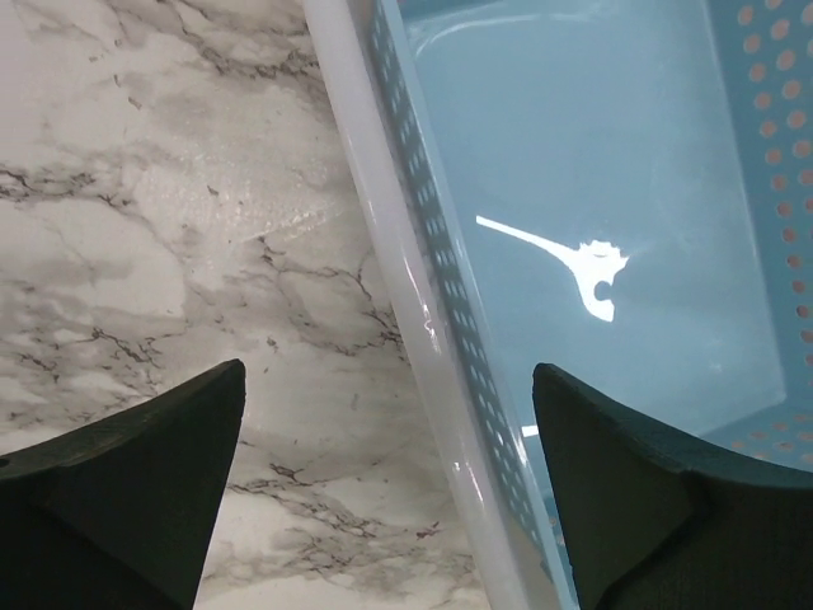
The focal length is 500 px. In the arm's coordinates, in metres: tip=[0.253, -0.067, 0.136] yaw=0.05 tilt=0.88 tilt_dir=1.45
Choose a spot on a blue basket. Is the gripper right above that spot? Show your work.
Blue basket: pixel (607, 164)
Spot straight below the gripper: (354, 343)
Error right in the image ≈ 0.143 m
Error up in the image ≈ 0.100 m
Image right, in the arm's axes = (cos(yaw), sin(yaw)) = (cos(0.05), sin(0.05)) = (0.999, 0.050)
Image up, in the arm's axes = (-sin(yaw), cos(yaw)) = (-0.050, 0.999)
Move = error right × image right + error up × image up = 0.143 × (0.999, 0.050) + 0.100 × (-0.050, 0.999) = (0.138, 0.107) m
New position = tip + move = (0.253, -0.067) + (0.138, 0.107) = (0.391, 0.040) m
Length of the move = √(0.138² + 0.107²) = 0.175 m
Lined up (within 0.02 m)? 0.175 ≥ 0.02, so no
